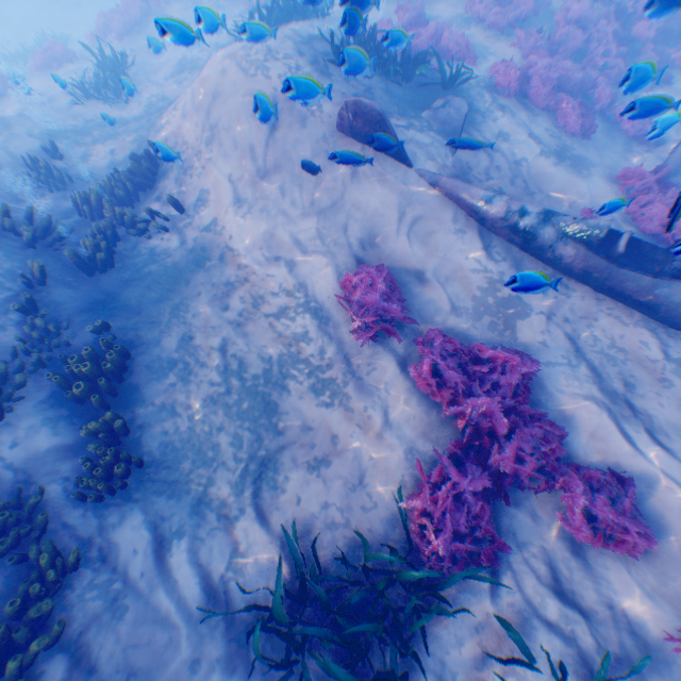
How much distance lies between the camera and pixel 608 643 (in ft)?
13.9

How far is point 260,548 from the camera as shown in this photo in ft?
17.1

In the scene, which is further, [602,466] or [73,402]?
[73,402]

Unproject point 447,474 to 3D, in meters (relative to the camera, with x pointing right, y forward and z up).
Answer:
(1.65, 5.27, -2.07)

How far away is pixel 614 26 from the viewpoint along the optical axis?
10.8 metres

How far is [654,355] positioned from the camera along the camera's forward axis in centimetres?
612

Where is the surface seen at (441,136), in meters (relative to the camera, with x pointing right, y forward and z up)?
(2.36, 8.01, 4.79)

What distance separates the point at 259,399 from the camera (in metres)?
6.15

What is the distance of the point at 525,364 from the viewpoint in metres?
5.59

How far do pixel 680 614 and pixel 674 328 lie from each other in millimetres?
4645

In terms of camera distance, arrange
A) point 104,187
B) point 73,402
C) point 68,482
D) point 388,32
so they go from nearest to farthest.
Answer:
point 388,32 → point 68,482 → point 73,402 → point 104,187

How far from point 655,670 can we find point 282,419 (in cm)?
573

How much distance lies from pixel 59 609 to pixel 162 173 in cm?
919

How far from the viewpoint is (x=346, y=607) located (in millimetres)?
4441

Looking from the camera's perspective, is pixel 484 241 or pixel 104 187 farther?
pixel 104 187

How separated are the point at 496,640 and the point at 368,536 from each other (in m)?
1.96

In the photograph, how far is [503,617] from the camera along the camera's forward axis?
4.31 metres

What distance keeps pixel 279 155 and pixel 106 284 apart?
15.7 feet

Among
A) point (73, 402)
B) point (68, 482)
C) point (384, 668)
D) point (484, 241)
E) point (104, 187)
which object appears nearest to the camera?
point (384, 668)

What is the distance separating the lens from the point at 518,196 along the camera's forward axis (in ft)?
25.3

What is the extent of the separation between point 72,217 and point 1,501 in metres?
6.76

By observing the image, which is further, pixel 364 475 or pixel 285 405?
pixel 285 405

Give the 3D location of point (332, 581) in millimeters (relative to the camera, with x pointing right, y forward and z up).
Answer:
(-115, 4914, -3478)
